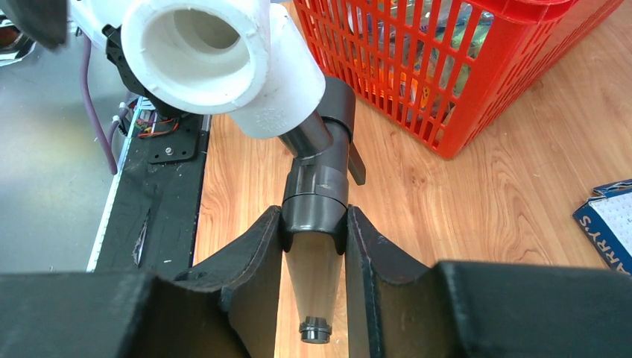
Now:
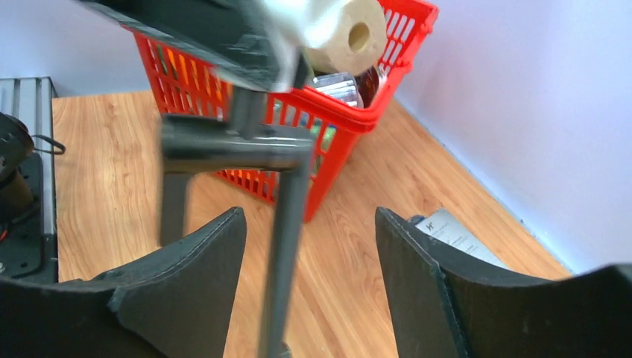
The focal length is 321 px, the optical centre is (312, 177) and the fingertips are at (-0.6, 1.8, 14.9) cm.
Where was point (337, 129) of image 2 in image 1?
[493, 20]
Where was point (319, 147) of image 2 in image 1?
[464, 53]
